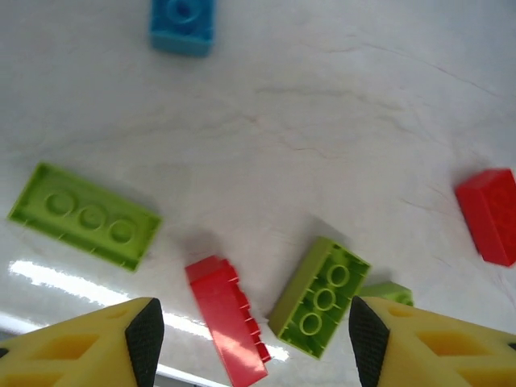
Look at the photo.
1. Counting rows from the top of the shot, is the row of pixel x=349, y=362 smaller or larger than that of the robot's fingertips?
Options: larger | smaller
larger
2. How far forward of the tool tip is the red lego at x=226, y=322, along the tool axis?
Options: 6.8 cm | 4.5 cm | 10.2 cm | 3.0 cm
4.5 cm
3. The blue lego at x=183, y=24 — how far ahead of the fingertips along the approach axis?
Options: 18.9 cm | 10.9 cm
10.9 cm
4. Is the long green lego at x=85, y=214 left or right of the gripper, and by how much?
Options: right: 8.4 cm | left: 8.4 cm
left: 8.4 cm
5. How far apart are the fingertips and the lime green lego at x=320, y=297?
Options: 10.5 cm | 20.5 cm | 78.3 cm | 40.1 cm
10.5 cm
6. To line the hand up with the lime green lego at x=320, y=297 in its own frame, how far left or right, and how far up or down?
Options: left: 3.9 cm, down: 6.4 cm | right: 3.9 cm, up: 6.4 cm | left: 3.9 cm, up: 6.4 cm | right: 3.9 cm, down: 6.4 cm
right: 3.9 cm, down: 6.4 cm
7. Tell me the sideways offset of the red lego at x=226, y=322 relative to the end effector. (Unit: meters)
left: 0.014 m
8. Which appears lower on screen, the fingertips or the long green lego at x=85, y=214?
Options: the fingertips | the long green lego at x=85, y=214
the fingertips
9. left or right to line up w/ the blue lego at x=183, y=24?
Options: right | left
left
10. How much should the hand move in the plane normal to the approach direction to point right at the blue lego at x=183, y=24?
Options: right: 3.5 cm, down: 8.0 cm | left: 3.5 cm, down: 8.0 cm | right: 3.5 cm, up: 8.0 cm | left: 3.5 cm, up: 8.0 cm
left: 3.5 cm, up: 8.0 cm
